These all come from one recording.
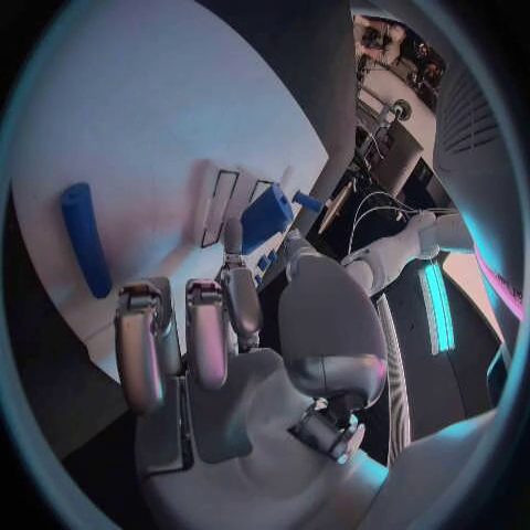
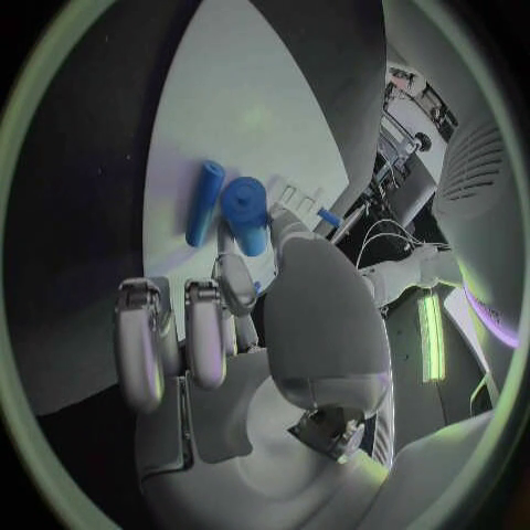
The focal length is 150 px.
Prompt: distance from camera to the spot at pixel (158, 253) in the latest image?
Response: 0.099 metres.

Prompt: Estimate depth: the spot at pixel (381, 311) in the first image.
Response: 2.399 metres.

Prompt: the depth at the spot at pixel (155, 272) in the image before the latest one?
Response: 0.102 metres.

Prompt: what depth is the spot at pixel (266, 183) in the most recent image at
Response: 0.132 metres.

